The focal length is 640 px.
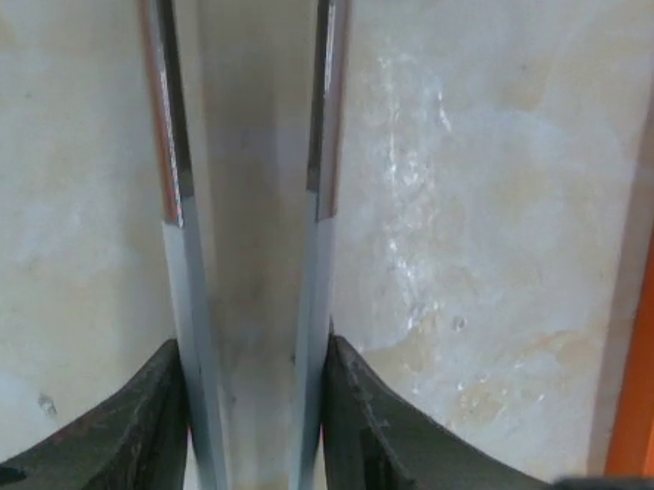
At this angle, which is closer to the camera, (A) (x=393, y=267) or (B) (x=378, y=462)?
(B) (x=378, y=462)

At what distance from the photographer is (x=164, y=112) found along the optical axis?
0.131 m

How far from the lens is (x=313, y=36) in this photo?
0.429 feet

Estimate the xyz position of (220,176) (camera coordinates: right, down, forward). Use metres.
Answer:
(-0.023, -0.015, 0.137)

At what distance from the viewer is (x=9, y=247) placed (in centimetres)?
13.6

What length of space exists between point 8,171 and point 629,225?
0.460 ft

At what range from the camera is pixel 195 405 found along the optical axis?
0.430 feet

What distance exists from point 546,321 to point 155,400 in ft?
0.327

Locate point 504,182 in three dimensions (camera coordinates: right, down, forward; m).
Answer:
(0.039, -0.014, 0.146)

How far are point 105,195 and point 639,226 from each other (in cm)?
12.2

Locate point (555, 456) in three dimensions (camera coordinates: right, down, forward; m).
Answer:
(0.060, 0.056, 0.172)

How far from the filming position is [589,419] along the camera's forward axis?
6.69 inches

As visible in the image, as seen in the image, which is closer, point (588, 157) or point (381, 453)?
point (381, 453)

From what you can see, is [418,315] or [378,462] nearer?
[378,462]

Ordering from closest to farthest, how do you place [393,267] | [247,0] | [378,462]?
[378,462] → [247,0] → [393,267]

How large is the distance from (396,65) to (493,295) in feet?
0.193

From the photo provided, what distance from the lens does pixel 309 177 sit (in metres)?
0.140

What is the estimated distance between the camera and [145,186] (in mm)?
136

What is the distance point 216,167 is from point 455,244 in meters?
0.057

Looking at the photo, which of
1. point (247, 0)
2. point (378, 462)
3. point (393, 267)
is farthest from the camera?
point (393, 267)

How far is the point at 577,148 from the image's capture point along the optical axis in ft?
0.479

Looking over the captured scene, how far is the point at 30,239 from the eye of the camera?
13.6 centimetres

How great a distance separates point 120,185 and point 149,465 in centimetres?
6.8
